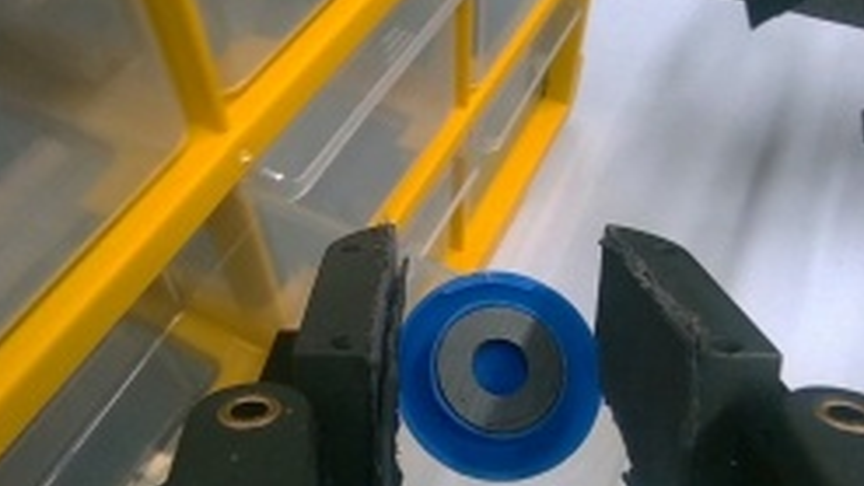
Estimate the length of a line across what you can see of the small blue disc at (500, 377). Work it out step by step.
Actual size: about 2.4 cm
Opposite edges: (500, 274), (500, 480)
Size in pixels = 480 - 274 = 206 px
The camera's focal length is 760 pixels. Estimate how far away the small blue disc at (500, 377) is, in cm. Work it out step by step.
Depth = focal length * actual size / size in pixels = 760 * 2.4 / 206 = 8.9 cm
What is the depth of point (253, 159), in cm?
17.2
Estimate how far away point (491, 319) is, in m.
0.09
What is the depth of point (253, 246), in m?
0.19
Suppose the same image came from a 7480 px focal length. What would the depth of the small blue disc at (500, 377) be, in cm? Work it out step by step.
Depth = focal length * actual size / size in pixels = 7480 * 2.4 / 206 = 87.1 cm
